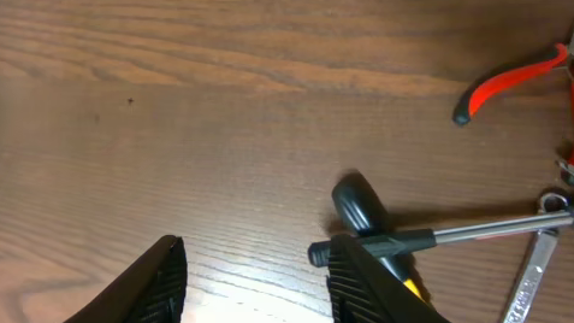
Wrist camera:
**Question:** What's the horizontal offset of the wrench from the tool tip in this view?
**Answer:** Laterally, the wrench lies away from the gripper tips by 7.7 inches right.

**Question:** Please say distance from gripper finger tip until the pliers.
**Answer:** The separation between the fingertips and the pliers measures 10.9 inches.

**Question:** Measured only along the gripper's pointing direction, how far away from the fingertips is the wrench?
**Answer:** The gripper's remaining advance to be level with the wrench is 5.4 inches.

